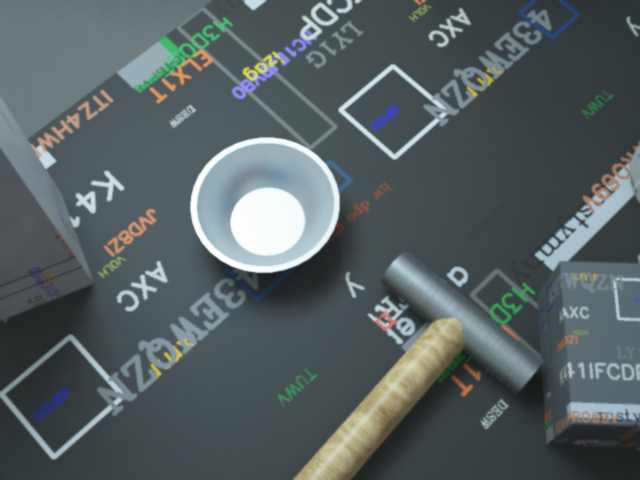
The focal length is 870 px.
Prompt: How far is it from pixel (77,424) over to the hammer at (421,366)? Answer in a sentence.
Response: The segment joining pixel (77,424) and the hammer at (421,366) has a length of 0.216 meters.

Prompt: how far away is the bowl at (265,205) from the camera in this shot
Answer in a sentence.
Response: The depth of the bowl at (265,205) is 0.598 meters.

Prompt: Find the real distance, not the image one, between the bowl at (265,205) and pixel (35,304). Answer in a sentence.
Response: The distance of the bowl at (265,205) from pixel (35,304) is about 0.165 meters.

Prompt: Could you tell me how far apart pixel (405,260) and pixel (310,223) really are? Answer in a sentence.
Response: The Euclidean distance from pixel (405,260) to pixel (310,223) measures 0.073 meters.

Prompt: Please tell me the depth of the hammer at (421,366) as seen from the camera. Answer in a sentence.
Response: The hammer at (421,366) has a depth from the camera of 0.531 meters.

